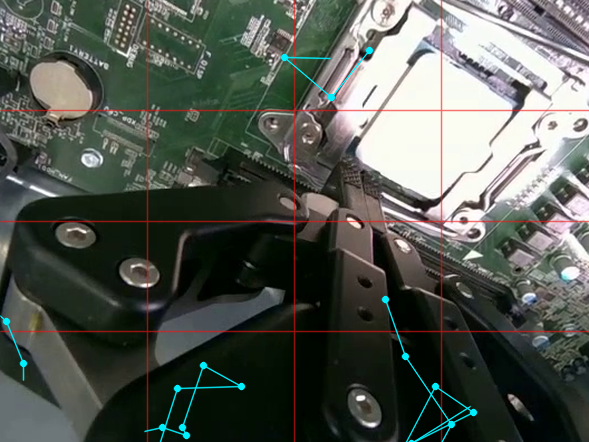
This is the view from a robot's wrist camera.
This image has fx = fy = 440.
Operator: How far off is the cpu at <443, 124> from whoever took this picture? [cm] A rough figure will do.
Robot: 15
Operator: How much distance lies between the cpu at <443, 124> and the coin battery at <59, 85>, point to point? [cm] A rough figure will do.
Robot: 13
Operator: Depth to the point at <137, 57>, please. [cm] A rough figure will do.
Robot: 15
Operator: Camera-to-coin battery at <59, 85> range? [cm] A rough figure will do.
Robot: 15
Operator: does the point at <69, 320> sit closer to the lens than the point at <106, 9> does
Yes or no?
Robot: Yes
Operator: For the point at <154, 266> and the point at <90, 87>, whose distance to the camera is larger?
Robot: point at <90, 87>
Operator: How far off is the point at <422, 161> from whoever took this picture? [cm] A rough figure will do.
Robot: 15
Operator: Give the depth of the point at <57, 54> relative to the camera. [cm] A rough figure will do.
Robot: 15
